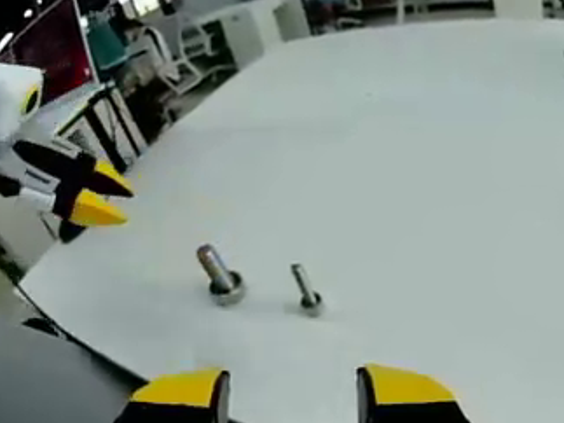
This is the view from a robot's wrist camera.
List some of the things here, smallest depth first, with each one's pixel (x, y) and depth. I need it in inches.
metal bolt: [311, 305], 12.9 in
metal bolt: [226, 285], 14.5 in
white office chair: [194, 41], 149.5 in

